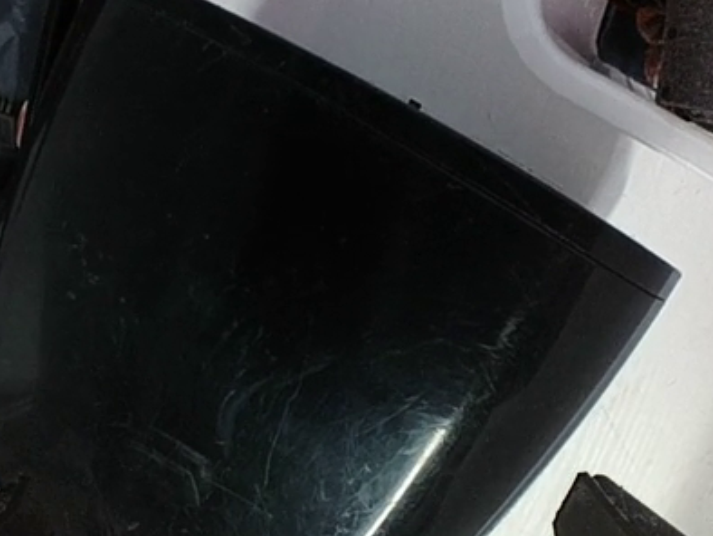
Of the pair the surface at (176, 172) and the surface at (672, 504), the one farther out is the surface at (672, 504).
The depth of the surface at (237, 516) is 165 mm.
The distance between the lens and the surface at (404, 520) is 152 mm.
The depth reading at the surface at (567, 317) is 134 mm.
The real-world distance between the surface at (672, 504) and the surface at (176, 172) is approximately 316 mm.
